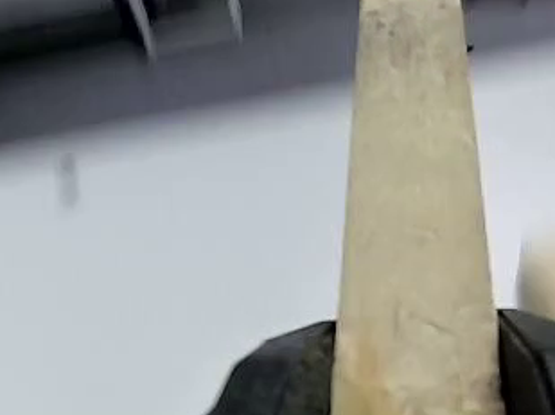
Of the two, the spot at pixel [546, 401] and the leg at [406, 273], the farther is the leg at [406, 273].
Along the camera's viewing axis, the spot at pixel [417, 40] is 14.2 centimetres out.
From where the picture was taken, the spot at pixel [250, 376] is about 7.0 centimetres away.
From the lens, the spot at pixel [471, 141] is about 11.5 centimetres away.
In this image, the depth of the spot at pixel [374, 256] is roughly 9.9 centimetres.
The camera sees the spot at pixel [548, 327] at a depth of 7.6 centimetres.
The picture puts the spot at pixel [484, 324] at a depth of 8.3 centimetres.
